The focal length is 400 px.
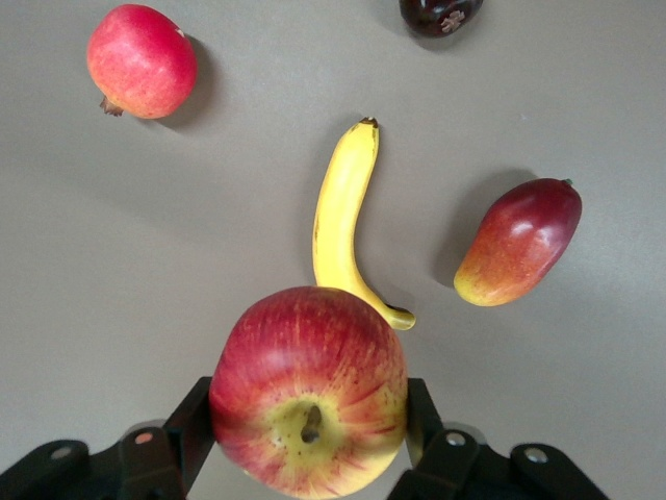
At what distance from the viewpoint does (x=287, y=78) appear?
34.8 cm

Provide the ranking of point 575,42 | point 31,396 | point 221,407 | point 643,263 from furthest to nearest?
point 31,396 → point 643,263 → point 575,42 → point 221,407

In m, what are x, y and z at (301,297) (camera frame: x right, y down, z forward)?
(-0.013, 0.016, 0.147)

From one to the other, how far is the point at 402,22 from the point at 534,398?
1.224 feet

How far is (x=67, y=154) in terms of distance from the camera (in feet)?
1.25

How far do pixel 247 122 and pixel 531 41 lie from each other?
0.25 meters

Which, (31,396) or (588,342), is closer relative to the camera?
(588,342)

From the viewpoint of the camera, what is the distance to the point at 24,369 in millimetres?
446

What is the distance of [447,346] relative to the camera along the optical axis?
397 millimetres

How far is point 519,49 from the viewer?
12.88 inches

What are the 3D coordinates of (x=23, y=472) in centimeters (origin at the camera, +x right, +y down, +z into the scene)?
(-7.4, 5.2, 9.5)

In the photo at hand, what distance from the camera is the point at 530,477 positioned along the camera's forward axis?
0.10m

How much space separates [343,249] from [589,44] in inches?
10.16

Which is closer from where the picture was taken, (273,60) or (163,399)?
(273,60)

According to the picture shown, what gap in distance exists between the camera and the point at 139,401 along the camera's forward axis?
444 mm

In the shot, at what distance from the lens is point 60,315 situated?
0.42 metres

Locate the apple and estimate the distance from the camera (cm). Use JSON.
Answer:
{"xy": [308, 392], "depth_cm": 12.9}

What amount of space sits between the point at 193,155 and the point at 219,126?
3.7 centimetres
